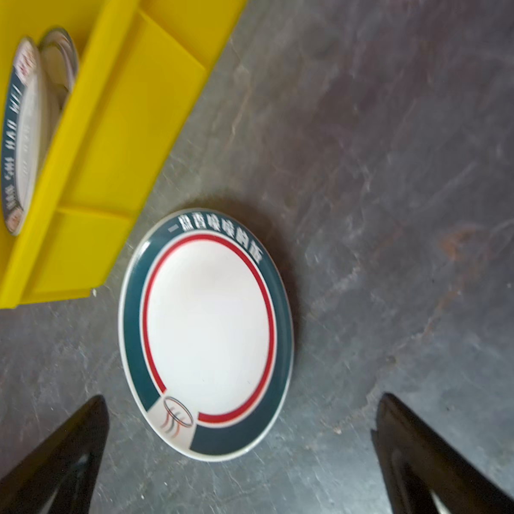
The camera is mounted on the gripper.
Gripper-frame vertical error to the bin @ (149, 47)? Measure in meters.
Shift 0.116 meters up.
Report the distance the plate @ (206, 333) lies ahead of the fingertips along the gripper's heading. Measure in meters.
0.121 meters forward.
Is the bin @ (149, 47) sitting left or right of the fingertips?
Looks like left.
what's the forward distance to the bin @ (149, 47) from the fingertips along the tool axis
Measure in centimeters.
That'd be 18.2 centimeters.
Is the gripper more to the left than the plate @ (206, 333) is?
no
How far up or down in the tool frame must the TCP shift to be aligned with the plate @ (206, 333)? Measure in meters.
Shift 0.076 meters down.
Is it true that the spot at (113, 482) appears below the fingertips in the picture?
Yes.
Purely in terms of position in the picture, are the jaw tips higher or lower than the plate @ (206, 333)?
In the picture, the jaw tips appear lower than the plate @ (206, 333).
